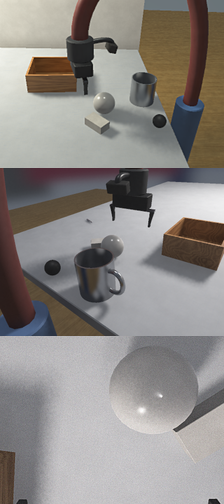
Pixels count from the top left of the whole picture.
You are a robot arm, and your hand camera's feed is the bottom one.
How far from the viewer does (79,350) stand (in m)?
0.174

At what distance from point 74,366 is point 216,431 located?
0.454ft

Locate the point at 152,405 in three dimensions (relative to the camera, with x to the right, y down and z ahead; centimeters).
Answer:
(2.6, -0.9, 12.3)

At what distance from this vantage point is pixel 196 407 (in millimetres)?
189

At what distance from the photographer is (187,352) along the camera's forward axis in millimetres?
178

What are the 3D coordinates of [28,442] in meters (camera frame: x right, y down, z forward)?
(-0.082, 0.021, 0.196)

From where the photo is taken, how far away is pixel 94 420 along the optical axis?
0.192m

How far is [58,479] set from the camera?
0.684 ft

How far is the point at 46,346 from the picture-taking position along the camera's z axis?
0.172 m

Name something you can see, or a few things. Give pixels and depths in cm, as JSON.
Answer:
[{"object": "block", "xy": [214, 424], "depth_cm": 17.1}, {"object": "ball", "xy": [153, 389], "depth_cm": 12.0}]

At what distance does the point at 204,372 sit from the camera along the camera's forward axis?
184mm

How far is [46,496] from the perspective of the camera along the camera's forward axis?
21.4cm
